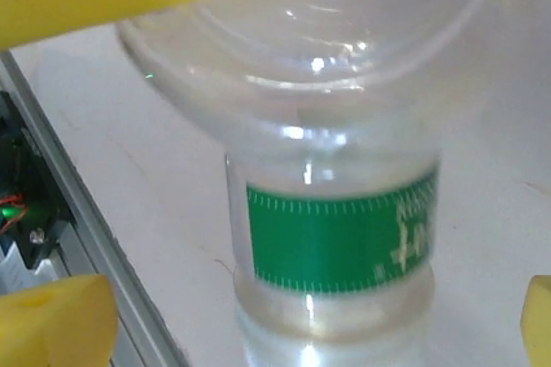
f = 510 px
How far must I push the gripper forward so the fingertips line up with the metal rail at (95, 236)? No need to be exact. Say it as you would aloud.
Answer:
ten inches
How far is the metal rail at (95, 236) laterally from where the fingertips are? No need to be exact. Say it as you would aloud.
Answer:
seven inches left
